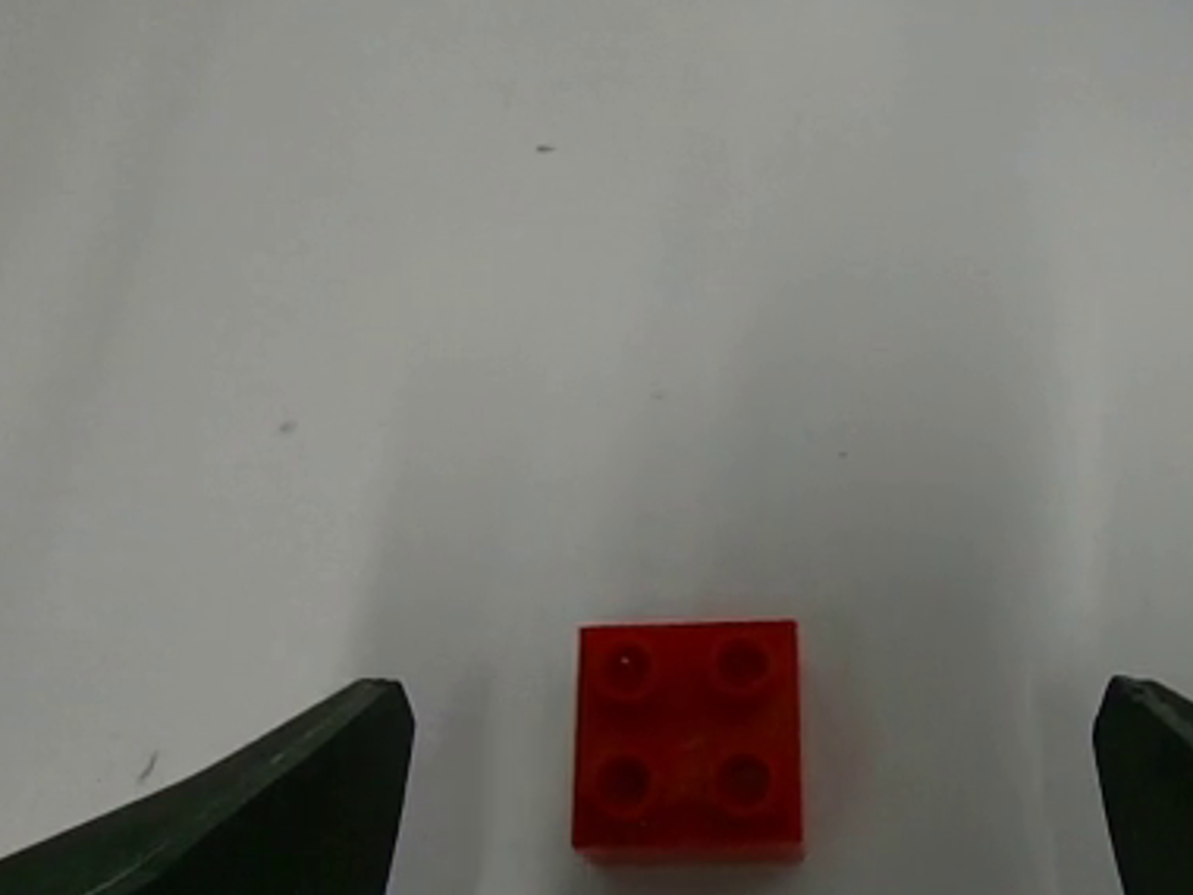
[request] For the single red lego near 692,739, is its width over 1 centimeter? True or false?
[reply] True
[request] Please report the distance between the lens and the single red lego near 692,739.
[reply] Roughly 6.6 inches from the viewpoint.
